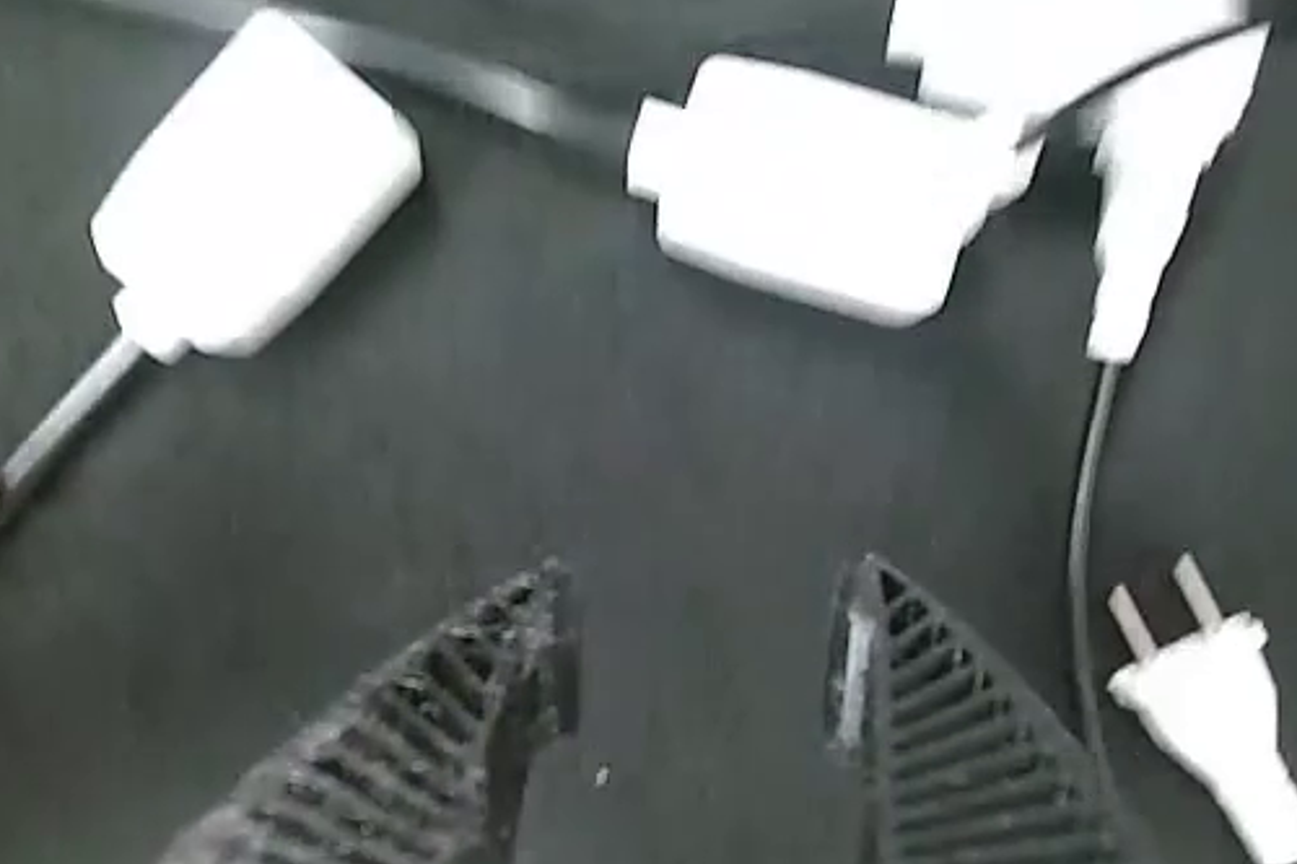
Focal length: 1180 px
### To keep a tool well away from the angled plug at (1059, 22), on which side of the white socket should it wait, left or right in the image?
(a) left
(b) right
(a) left

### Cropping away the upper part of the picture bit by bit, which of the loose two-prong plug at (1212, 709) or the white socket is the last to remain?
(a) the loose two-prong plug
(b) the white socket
(a) the loose two-prong plug

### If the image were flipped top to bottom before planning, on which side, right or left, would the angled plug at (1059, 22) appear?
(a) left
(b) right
(b) right

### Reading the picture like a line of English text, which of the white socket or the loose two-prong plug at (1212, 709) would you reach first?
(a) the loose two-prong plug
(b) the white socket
(b) the white socket

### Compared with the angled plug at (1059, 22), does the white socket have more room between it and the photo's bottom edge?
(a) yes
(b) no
(b) no

